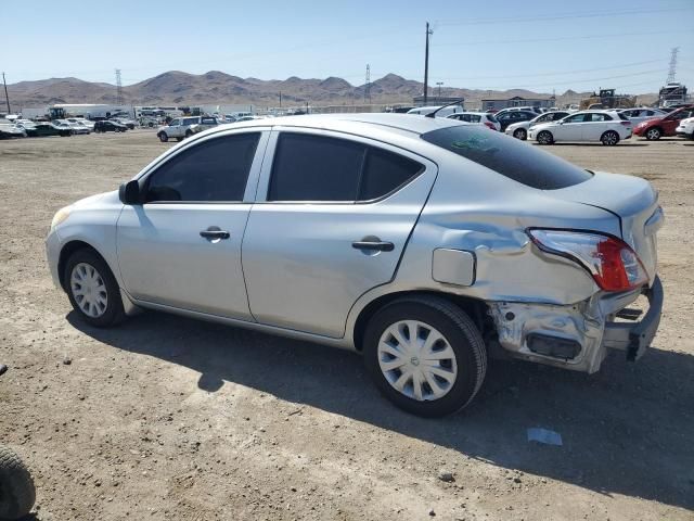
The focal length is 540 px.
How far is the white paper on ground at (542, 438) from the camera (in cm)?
309.6
